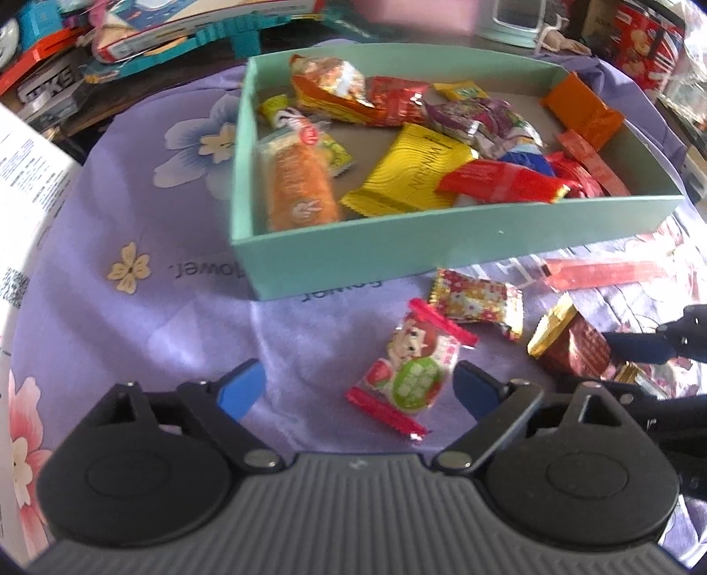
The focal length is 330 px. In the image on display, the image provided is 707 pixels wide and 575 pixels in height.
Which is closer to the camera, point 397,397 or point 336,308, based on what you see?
point 397,397

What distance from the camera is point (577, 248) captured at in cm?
21.6

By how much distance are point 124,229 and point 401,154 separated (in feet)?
0.72

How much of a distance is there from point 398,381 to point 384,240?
0.07 metres

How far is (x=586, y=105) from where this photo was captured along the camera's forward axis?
256mm

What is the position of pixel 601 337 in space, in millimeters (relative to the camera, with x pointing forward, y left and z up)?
(157, -148, -33)

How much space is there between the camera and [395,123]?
262 mm

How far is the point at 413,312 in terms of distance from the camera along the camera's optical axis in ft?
0.56

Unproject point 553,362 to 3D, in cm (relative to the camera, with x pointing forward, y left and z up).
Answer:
(15.9, -11.1, -4.5)

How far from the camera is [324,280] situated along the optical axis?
181mm

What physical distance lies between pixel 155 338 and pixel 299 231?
11.0 centimetres

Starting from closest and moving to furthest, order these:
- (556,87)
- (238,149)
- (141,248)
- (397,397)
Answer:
(397,397), (238,149), (141,248), (556,87)

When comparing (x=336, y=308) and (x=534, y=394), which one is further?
(x=336, y=308)

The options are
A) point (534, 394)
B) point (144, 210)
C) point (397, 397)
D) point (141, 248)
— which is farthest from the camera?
point (144, 210)

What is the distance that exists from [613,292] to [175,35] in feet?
1.83

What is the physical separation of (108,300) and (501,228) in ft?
0.83

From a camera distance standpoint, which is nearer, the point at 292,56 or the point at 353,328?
the point at 353,328

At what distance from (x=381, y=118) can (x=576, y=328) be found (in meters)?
0.22

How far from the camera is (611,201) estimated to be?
0.553 feet

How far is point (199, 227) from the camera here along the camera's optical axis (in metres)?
0.21

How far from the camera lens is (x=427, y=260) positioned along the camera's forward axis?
0.19 meters

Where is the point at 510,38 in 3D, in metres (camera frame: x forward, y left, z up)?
(0.439, -0.288, 0.461)

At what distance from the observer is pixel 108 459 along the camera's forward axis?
0.156ft
